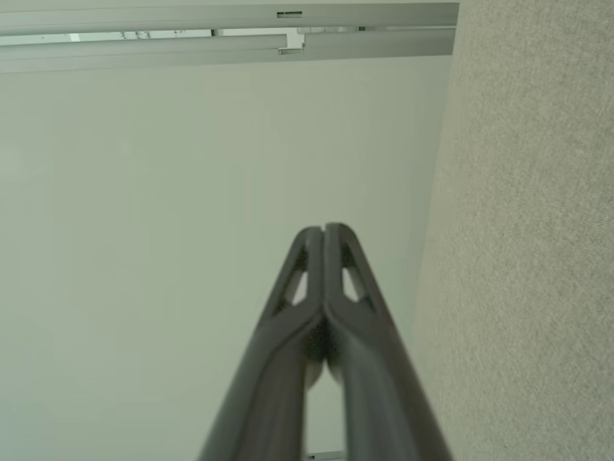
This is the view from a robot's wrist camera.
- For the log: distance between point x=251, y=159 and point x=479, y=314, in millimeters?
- 467 mm
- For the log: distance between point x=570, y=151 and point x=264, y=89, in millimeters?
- 512 mm
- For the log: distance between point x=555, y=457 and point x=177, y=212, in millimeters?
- 618 mm
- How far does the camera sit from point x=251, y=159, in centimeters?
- 72.0 cm
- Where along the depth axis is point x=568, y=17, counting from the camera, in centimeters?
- 21.0 cm
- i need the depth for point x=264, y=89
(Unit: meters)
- 0.666 m
